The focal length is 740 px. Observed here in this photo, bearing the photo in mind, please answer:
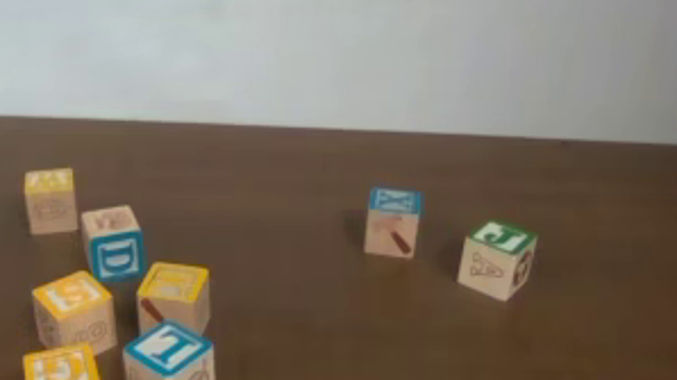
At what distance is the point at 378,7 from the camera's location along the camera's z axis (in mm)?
587

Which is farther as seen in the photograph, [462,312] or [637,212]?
[637,212]

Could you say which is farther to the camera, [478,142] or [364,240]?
[478,142]

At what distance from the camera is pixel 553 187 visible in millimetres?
566

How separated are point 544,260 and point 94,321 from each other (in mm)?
277

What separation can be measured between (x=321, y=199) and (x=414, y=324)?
146mm

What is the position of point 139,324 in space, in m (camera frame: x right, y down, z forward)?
(-0.107, 0.072, 0.385)

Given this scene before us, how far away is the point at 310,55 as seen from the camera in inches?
23.75

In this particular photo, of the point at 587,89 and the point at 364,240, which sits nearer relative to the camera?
the point at 364,240

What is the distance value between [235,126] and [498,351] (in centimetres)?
32.2

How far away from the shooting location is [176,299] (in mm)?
362

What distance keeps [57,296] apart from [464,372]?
8.09 inches

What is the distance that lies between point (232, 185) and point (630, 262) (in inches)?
10.42

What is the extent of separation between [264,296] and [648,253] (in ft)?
0.810

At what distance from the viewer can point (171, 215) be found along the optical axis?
0.490 meters

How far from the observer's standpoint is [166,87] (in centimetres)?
61.2

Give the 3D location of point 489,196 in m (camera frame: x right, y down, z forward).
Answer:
(0.105, 0.005, 0.548)

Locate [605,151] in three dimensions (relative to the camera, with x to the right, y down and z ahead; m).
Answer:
(0.211, -0.030, 0.633)

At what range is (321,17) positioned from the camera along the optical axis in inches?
23.17

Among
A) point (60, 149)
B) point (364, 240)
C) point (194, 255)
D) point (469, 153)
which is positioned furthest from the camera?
point (469, 153)

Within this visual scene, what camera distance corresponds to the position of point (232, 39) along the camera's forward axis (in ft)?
1.950

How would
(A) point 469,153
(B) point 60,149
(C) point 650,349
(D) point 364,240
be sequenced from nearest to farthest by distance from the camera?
(C) point 650,349 < (D) point 364,240 < (B) point 60,149 < (A) point 469,153

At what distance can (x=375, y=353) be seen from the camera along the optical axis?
0.381 metres
